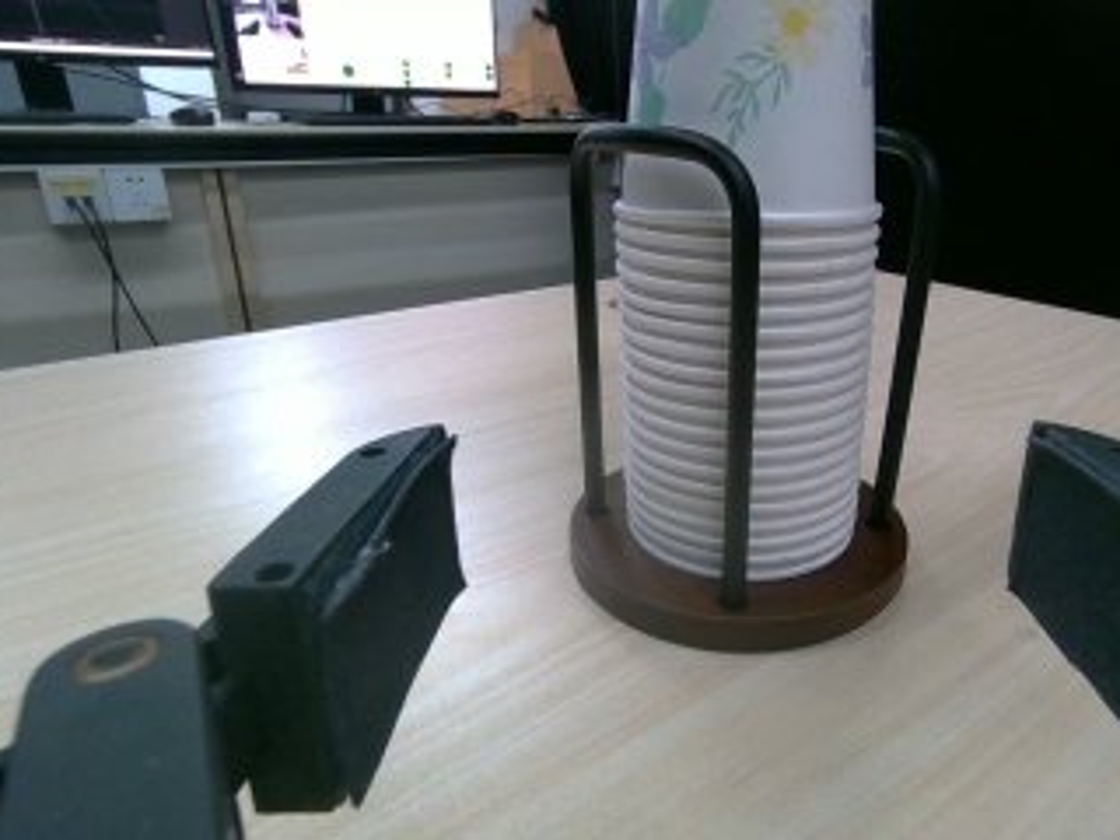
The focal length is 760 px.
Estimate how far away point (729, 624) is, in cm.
19.9
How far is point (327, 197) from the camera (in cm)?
144.9
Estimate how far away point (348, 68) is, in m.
1.639
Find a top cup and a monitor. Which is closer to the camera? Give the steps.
Top cup: pixel (750, 68), depth ≈ 16.9 cm
Monitor: pixel (376, 50), depth ≈ 165.3 cm
Comparison: 16.9 < 165.3
Closer: top cup
